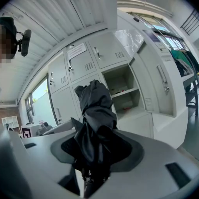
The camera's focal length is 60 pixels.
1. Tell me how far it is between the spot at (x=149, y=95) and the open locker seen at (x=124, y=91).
Approximately 198 mm
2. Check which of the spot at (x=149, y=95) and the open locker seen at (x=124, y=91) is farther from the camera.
The open locker seen at (x=124, y=91)
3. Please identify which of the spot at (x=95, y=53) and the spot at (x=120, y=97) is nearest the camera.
The spot at (x=95, y=53)
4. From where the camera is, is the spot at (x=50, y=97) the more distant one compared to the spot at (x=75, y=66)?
Yes
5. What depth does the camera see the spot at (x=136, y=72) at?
Approximately 386 mm
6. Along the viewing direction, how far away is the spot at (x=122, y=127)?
Approximately 432 mm
